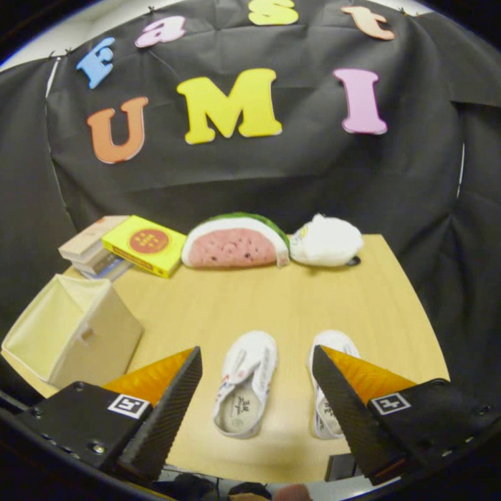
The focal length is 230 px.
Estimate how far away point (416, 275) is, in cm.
92.7
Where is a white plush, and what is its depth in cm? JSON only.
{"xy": [326, 241], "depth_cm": 56.2}
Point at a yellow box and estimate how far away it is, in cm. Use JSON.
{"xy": [147, 244], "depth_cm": 64.8}
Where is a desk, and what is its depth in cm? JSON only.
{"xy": [226, 300], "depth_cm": 52.4}
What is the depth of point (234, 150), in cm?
75.2
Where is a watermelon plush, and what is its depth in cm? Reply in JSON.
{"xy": [234, 243], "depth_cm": 59.7}
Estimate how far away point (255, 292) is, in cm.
54.3
